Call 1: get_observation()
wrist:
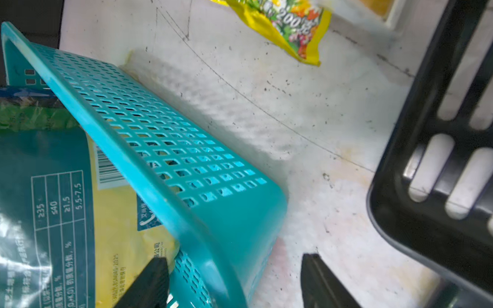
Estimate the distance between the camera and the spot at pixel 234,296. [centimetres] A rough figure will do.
9
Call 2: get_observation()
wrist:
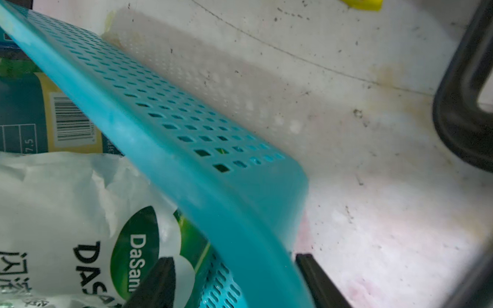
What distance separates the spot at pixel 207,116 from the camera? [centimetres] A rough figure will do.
16
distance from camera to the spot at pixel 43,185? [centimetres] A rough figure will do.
13
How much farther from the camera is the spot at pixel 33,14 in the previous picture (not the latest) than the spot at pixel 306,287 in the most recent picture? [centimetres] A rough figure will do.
29
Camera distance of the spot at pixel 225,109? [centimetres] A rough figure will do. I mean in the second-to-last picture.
21
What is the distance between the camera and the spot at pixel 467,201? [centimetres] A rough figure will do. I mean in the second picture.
12
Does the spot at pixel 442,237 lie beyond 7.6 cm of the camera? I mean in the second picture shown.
yes
